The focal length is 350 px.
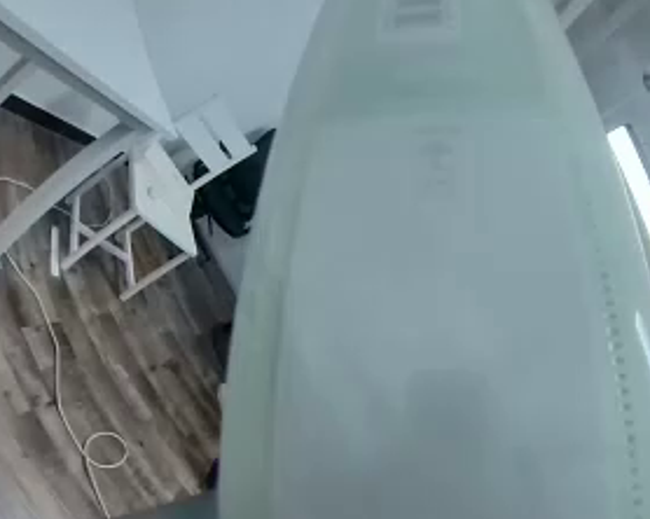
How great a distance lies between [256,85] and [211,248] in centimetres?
117.2

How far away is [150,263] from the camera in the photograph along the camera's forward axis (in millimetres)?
2000

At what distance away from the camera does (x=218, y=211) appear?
94.64 inches

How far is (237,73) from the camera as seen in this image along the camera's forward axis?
80.01 inches

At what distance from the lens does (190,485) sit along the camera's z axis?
1.32m

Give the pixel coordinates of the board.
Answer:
[445, 344]

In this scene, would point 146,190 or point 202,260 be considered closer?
point 146,190

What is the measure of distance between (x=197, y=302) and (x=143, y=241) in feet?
1.75

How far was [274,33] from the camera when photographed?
5.961 ft

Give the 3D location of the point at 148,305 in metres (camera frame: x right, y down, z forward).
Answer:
(-0.895, 0.213, 1.828)

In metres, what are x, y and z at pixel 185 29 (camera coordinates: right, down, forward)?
(-0.697, -1.039, 1.565)

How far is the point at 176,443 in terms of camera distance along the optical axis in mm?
1419

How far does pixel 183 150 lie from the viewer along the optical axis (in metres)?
2.37

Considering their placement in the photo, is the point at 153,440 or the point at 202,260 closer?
the point at 153,440

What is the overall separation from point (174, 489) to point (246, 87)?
2112mm

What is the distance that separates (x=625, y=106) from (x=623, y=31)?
630 millimetres

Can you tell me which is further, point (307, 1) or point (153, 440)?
point (307, 1)

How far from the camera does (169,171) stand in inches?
64.56
